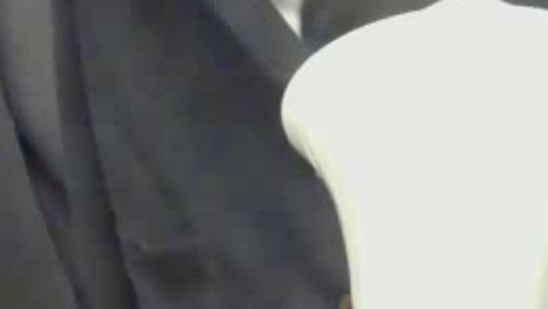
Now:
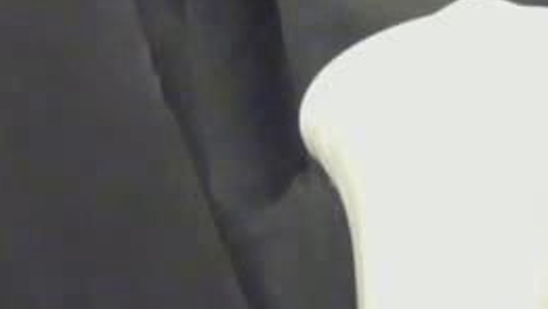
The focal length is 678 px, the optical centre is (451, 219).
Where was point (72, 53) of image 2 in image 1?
[6, 296]
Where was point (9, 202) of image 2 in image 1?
out of view
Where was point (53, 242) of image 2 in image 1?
out of view
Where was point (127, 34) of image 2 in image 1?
[47, 280]
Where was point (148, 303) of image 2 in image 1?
out of view
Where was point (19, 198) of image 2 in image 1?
out of view
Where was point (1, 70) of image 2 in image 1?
out of view
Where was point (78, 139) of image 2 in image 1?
out of view
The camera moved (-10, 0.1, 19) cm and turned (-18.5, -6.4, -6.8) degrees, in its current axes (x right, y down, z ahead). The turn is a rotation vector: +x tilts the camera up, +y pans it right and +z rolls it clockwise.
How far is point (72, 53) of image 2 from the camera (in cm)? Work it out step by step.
Same point in image 1: (6, 296)
Lens distortion: too large to triangulate
Estimated depth ≈ 66.7 cm
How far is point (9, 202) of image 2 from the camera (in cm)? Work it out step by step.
Same point in image 1: out of view, so can't triangulate
Estimated depth ≈ 64.7 cm
